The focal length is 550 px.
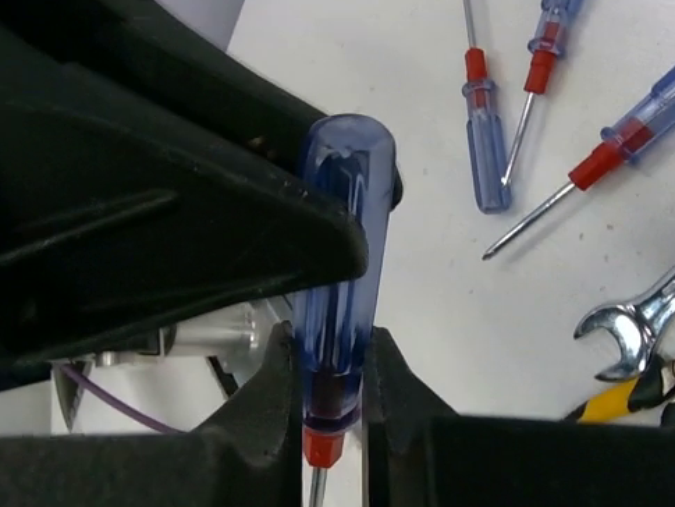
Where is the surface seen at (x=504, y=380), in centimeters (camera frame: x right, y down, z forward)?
(9.7, 7.4, 31.8)

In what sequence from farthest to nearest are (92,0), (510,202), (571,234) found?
1. (510,202)
2. (571,234)
3. (92,0)

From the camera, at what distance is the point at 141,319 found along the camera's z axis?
113 mm

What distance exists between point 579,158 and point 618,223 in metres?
0.042

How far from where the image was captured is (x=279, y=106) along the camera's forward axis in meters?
0.126

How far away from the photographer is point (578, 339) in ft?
0.936

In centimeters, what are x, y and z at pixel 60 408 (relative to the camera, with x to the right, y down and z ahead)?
(-51.3, 28.7, 100.9)

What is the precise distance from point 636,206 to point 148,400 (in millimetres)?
637

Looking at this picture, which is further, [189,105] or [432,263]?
[432,263]

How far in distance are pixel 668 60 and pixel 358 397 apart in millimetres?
239

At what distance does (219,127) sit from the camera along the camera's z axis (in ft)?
0.428

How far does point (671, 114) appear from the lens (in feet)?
0.806

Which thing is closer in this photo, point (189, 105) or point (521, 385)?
point (189, 105)

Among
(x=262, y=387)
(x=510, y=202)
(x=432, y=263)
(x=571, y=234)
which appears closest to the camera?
(x=262, y=387)

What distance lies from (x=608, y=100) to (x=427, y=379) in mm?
199

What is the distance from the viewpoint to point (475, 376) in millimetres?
334

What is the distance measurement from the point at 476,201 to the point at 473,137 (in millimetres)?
39

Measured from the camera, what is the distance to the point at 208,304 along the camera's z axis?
0.109 metres

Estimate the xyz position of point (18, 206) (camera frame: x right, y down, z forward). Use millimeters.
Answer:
(-64, -9, 109)

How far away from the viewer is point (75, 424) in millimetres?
938

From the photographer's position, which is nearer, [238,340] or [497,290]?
[497,290]

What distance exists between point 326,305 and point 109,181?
50 millimetres

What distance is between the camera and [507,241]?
0.318 metres
